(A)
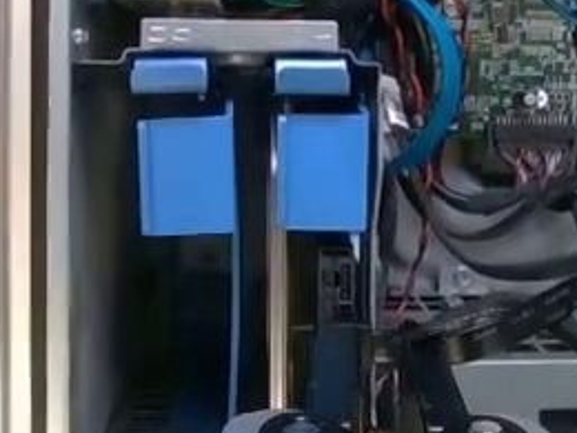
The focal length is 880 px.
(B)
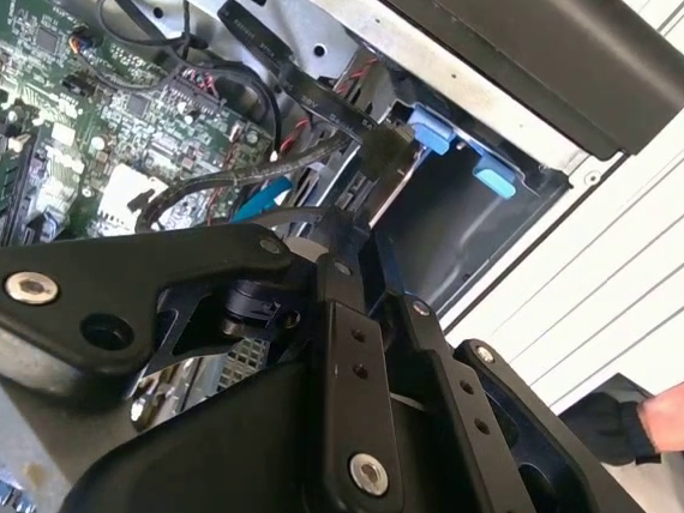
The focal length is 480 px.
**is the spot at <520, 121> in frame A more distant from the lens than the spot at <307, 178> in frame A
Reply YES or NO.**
YES

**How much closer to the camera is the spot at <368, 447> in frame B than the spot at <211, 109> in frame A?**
12.8 cm

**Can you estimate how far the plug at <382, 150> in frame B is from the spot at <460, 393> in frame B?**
6.4 cm

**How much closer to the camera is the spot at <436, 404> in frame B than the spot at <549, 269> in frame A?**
26.4 cm

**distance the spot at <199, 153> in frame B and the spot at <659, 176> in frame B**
31.9 cm

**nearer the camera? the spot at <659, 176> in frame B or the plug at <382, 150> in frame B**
the plug at <382, 150> in frame B

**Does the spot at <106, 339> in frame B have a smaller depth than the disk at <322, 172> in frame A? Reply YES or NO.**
YES

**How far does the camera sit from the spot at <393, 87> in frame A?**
27.7 cm

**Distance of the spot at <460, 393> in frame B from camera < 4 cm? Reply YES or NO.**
NO

